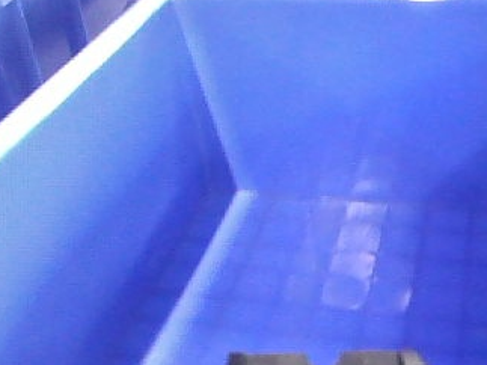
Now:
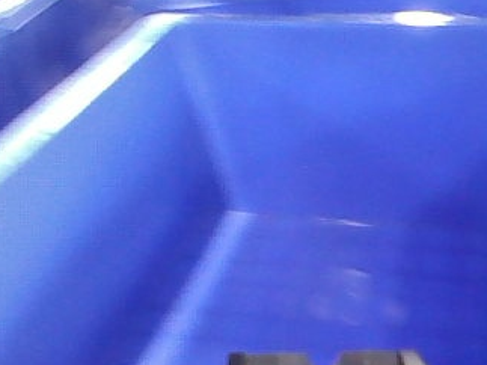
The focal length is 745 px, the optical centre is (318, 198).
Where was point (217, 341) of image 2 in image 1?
[224, 328]
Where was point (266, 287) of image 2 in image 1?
[270, 270]
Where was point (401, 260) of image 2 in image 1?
[409, 242]
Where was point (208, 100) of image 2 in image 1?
[209, 77]
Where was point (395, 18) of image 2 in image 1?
out of view
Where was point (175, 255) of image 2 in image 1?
[177, 237]
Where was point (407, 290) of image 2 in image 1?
[415, 274]
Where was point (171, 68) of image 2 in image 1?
[170, 45]
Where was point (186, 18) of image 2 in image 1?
out of view
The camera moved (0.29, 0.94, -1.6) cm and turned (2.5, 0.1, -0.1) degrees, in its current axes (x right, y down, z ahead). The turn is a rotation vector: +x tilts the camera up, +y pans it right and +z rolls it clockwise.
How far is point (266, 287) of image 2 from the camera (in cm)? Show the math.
Same point in image 1: (270, 270)
Lens distortion: small
With the camera's turn undone = (270, 270) rotated by (-2.5, -0.1, 0.1) degrees = (268, 303)
Disparity in y = 303 - 287 = 16 px
Pixels from centre = 303 - 198 = 105 px
Depth = (focal length * move down - pixels from centre * move ahead) / disparity = (745 * 0.94 - 105 * (-1.6)) / 16 = (700.3 - (-168)) / 16 = 868.3 / 16 = 54.3 cm
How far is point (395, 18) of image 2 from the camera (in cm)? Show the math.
Same point in image 1: out of view, so can't triangulate
Estimated depth: about 53.5 cm
